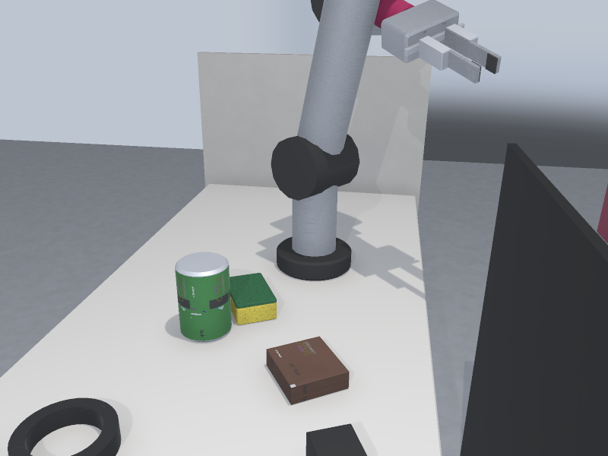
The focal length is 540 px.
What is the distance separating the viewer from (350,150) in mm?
918

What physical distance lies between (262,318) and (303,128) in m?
0.309

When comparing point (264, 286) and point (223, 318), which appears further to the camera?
point (264, 286)

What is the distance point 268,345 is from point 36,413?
29.7 cm

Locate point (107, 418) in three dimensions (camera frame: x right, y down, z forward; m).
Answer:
(-0.213, 0.206, 0.588)

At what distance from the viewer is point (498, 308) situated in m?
1.290

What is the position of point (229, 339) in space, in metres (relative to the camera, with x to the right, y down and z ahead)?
(-0.107, 0.159, 0.773)

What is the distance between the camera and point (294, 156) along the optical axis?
88.1cm

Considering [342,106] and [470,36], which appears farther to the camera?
[342,106]

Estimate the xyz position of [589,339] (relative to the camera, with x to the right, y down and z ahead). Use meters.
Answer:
(0.387, 0.151, 0.735)

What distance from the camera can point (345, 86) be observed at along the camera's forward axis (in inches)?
32.44

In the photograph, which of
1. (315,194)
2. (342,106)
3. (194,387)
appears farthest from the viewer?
(315,194)

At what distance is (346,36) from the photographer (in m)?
0.783

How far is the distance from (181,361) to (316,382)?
0.637 ft

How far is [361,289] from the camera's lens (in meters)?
0.916

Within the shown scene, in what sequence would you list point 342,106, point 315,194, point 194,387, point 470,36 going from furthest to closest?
point 315,194 > point 342,106 > point 470,36 > point 194,387

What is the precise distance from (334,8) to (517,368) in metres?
0.773

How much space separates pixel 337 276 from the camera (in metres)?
0.950

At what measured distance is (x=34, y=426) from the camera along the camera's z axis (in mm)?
579

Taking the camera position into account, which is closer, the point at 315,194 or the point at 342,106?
the point at 342,106

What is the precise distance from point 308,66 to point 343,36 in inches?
21.05

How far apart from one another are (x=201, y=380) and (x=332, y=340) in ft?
0.636

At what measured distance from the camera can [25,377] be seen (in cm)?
69.0
